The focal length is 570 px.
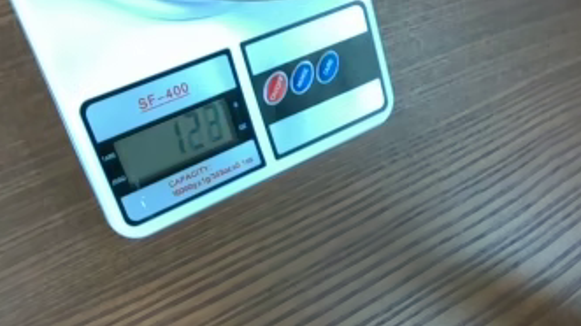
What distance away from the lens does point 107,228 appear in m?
0.25

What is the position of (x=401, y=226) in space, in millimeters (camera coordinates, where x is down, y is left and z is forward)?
(35, -60, 316)

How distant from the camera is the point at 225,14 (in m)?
0.24

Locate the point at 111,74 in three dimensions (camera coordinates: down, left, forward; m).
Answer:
(-0.035, 0.071, 0.222)

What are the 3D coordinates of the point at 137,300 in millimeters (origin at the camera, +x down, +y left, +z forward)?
(62, 69, 254)

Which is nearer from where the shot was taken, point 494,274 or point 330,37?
point 330,37

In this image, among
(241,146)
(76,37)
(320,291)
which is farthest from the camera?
(320,291)

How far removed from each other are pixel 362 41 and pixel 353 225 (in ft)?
0.31

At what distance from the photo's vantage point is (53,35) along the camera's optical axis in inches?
8.26

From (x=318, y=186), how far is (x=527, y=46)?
16.5 centimetres

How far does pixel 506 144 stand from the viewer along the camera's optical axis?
13.70 inches

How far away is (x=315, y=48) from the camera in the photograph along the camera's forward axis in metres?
0.27

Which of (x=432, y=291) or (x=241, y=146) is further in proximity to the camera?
(x=432, y=291)

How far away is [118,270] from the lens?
0.818 ft

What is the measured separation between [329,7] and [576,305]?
26.7 cm

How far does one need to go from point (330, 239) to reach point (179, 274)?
8.1 cm

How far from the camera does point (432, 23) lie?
1.048ft

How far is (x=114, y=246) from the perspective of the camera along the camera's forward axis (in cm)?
24.8

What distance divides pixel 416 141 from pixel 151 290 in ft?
0.53

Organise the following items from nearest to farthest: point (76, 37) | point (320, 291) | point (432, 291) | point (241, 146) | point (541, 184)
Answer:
1. point (76, 37)
2. point (241, 146)
3. point (320, 291)
4. point (432, 291)
5. point (541, 184)

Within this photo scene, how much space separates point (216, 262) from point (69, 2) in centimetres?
13.1

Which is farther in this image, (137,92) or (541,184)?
(541,184)

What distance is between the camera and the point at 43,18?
0.679 ft
